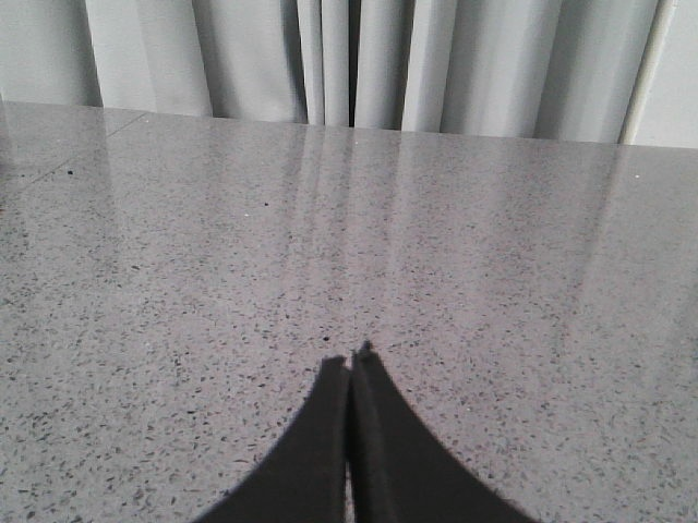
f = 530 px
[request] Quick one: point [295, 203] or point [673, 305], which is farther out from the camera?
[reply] Point [295, 203].
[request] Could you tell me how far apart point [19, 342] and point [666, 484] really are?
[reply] Approximately 27 centimetres.
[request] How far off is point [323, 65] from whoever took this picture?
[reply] Approximately 62 centimetres.
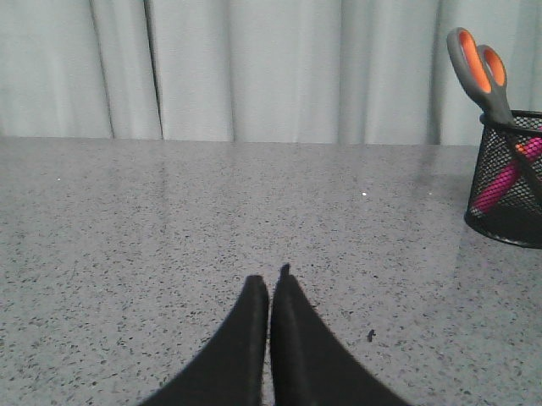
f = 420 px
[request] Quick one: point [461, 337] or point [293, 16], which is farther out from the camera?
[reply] Point [293, 16].
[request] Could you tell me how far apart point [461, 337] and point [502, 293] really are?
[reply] Approximately 6 centimetres.
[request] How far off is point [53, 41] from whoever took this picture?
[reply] Approximately 56 centimetres.
